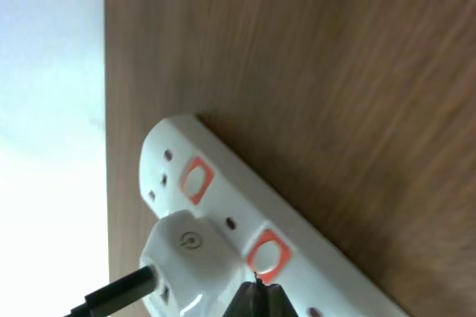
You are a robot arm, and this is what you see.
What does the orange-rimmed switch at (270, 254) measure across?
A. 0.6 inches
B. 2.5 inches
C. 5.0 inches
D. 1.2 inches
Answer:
A
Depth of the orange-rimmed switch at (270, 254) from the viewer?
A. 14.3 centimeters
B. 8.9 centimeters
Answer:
A
